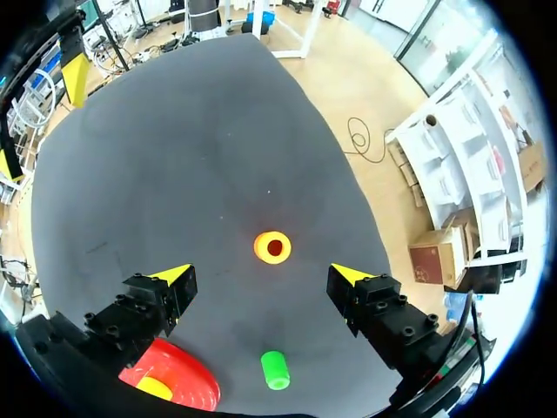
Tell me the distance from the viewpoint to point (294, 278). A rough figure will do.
Approx. 193 millimeters.
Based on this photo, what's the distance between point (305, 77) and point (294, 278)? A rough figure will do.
Approx. 1535 millimeters.
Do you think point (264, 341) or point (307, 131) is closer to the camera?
Point (264, 341).
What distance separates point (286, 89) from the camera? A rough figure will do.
Approx. 245 millimeters.
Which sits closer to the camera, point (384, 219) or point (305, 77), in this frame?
Point (384, 219).
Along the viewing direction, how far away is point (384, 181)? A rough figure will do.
Approx. 1106 millimeters.
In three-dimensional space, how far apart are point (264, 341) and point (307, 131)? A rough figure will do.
Approx. 274 millimeters.
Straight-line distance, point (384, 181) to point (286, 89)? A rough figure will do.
Approx. 1167 millimeters.
